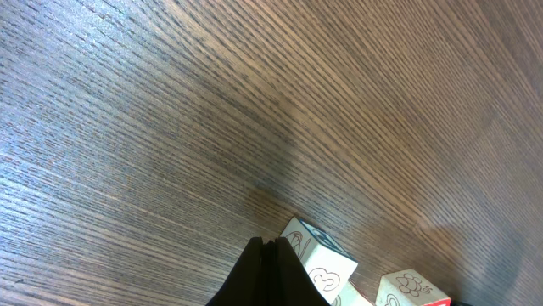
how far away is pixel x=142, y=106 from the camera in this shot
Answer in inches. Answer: About 4.4 in from the camera.
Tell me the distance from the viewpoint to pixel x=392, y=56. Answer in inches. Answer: It's roughly 5.8 in from the lens.
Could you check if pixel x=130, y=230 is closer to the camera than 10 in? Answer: yes
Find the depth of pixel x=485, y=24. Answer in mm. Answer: Close to 165 mm.
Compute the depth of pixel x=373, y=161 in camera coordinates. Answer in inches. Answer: 6.4 in.
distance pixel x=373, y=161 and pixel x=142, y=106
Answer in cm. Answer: I get 12.5 cm.
